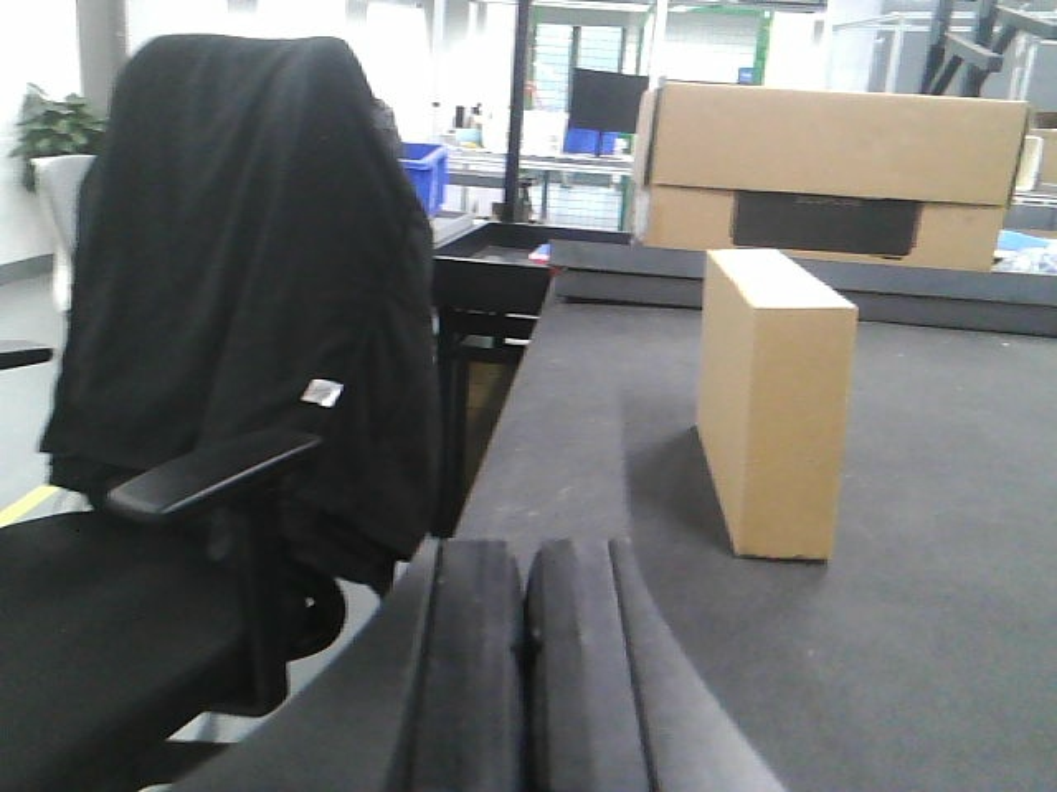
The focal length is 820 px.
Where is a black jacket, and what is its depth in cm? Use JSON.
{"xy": [250, 365], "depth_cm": 95.4}
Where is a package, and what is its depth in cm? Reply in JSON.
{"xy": [777, 405], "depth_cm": 42.4}
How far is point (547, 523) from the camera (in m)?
0.49
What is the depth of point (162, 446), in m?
0.98
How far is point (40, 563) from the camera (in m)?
0.98
